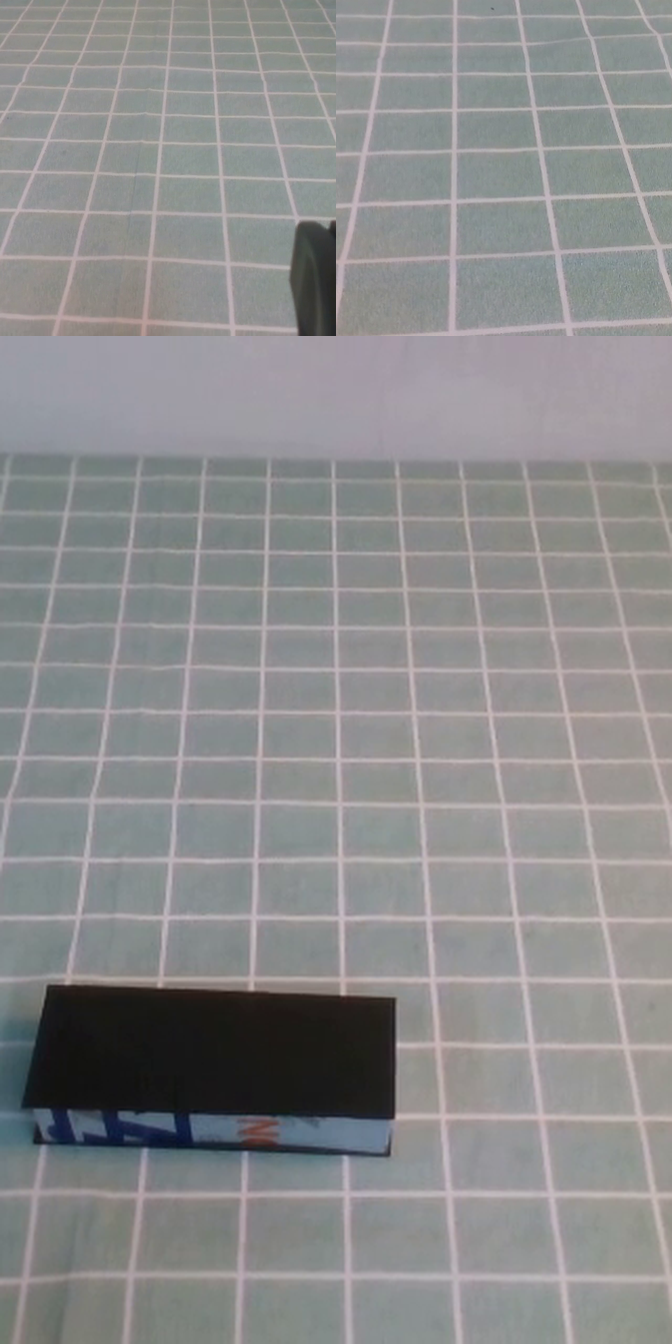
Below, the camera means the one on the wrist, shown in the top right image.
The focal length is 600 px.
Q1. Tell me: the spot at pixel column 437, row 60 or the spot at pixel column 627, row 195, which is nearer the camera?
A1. spot at pixel column 627, row 195

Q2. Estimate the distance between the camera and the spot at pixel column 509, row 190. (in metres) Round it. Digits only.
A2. 0.31

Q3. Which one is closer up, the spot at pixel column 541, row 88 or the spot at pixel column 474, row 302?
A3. spot at pixel column 474, row 302

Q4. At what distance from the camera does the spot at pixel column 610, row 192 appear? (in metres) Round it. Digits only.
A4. 0.31

